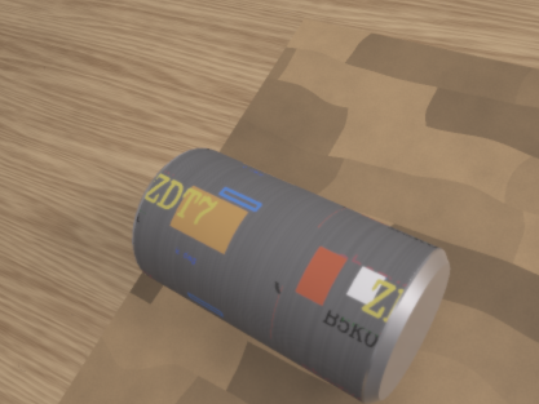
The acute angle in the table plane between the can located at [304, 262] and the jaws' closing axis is 34 degrees.
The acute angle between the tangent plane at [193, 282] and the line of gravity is 31 degrees.
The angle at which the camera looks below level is 56 degrees.
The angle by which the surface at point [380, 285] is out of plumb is 89 degrees.
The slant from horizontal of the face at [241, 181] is 29 degrees.
